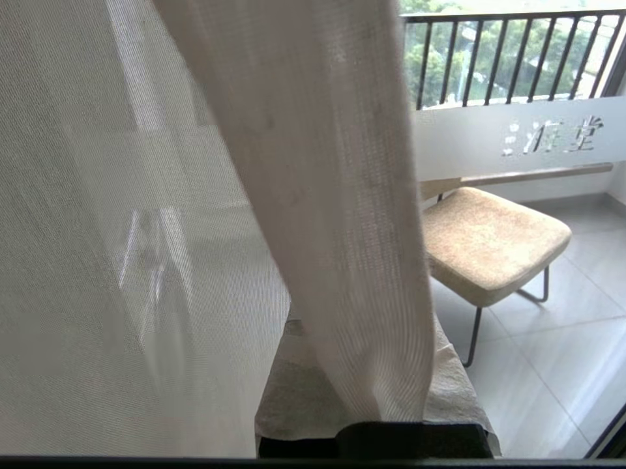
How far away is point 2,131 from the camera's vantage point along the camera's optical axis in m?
0.301

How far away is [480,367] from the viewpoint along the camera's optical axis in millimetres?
1656

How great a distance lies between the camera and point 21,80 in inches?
11.66

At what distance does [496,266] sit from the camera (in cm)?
153.4

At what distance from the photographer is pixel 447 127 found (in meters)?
0.391

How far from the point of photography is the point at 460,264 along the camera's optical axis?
60.59 inches

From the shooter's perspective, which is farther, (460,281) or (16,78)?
(460,281)

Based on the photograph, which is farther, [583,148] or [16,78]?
[583,148]

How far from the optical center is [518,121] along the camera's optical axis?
15.78 inches

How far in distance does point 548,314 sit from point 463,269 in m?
0.662

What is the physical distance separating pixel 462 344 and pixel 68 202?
1.664 m

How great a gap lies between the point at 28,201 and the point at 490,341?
1.780 meters

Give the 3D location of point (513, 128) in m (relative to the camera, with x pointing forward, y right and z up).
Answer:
(0.404, 0.190, 0.100)

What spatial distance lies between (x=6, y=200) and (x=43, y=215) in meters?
0.027

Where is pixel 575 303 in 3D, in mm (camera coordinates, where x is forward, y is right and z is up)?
(1923, 1193, -317)

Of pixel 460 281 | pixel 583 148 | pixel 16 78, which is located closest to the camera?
pixel 16 78

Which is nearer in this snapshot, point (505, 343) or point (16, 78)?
point (16, 78)

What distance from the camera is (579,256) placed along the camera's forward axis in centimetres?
216.8

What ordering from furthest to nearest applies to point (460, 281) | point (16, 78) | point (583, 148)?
1. point (460, 281)
2. point (583, 148)
3. point (16, 78)

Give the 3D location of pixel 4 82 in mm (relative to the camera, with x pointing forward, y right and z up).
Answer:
(292, -210, 104)

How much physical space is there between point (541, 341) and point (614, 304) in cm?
46.6

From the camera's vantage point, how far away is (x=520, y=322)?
1.833m

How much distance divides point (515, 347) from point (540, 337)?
134 mm
